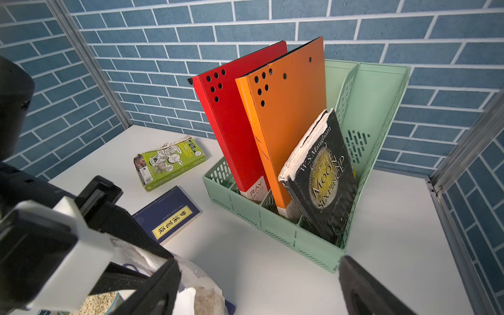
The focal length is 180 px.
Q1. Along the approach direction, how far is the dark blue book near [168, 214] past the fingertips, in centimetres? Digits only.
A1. 29.2

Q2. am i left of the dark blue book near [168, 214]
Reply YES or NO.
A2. NO.

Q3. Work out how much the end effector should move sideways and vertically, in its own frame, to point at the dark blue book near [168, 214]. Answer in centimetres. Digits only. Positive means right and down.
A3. [-22.6, 22.9]

